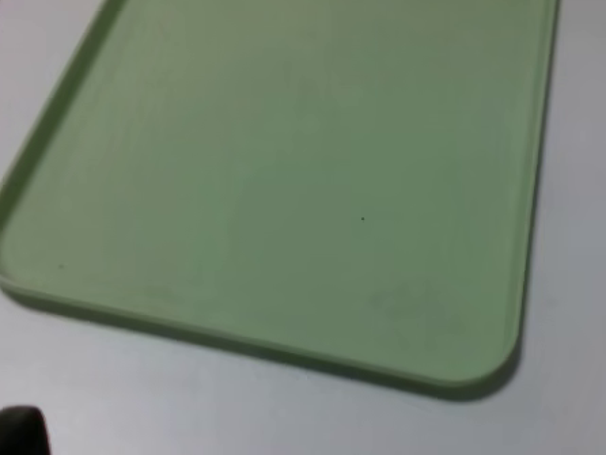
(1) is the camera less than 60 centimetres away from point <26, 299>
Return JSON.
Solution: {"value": true}
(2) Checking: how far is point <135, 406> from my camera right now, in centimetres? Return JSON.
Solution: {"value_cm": 36.5}
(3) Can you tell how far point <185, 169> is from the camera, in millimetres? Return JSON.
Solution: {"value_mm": 439}
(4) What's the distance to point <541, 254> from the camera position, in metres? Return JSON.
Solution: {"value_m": 0.418}
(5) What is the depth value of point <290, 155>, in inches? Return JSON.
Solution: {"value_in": 17.6}
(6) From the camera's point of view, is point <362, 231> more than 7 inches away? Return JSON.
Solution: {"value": true}
